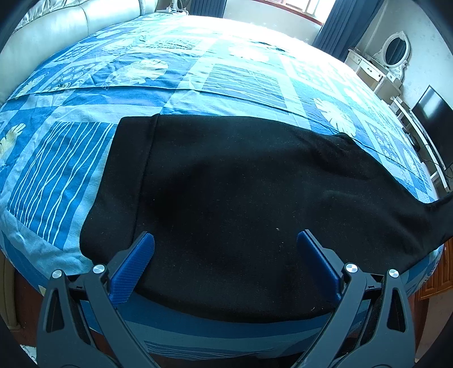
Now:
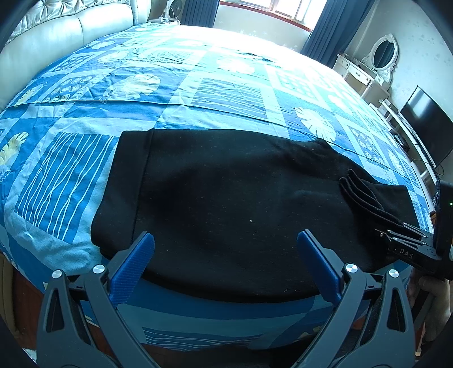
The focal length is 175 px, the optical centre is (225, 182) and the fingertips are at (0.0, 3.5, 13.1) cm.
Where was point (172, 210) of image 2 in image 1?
[179, 215]
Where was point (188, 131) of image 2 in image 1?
[199, 118]
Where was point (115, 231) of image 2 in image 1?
[108, 240]
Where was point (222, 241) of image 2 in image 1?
[240, 255]
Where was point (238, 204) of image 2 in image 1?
[261, 208]
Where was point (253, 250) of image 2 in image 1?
[277, 265]
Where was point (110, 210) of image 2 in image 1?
[103, 213]
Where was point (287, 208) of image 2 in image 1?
[315, 212]
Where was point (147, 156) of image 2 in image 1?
[150, 146]
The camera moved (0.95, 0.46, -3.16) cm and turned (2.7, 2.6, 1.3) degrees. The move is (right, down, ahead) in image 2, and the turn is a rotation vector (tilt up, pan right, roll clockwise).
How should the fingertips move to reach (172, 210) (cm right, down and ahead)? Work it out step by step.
Match in image 1: (179, 215)
Lens distortion: small
Corrected for the turn = (179, 215) rotated by (-2.7, -2.6, -1.3) degrees = (171, 225)
Disparity in y = 225 - 210 = 15 px
Pixels from centre = 225 - 182 = 43 px
Depth = (focal length × move down - pixels from centre × move ahead) / disparity = (175 × 0.46 - 43 × (-3.16)) / 15 = (80.5 - (-135.88)) / 15 = 216.38 / 15 = 14.4 cm
Right of the camera ≈ -4.6 cm
Down from the camera ≈ 2.4 cm
From the fingertips = (right, down, depth) - fingertips = (-4.6, 2.4, 14.4) - (0.0, 3.5, 13.1) = (-4.6, -1.1, 1.3) cm
Would the fingertips close on that exact spot? no
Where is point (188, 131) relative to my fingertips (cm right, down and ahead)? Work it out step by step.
Match in image 1: (199, 118)
Lens distortion: small
Corrected for the turn = (199, 118) rotated by (-2.7, -2.6, -1.3) degrees = (190, 127)
Disparity in y = 127 - 131 = -4 px, too small to triangulate
Depth by eye ≈ 19.3 cm
Right of the camera ≈ -4.3 cm
Down from the camera ≈ -5.9 cm
From the fingertips = (right, down, depth) - fingertips = (-4.3, -5.9, 19.3) - (0.0, 3.5, 13.1) = (-4.3, -9.4, 6.2) cm
Would the fingertips close on that exact spot? no
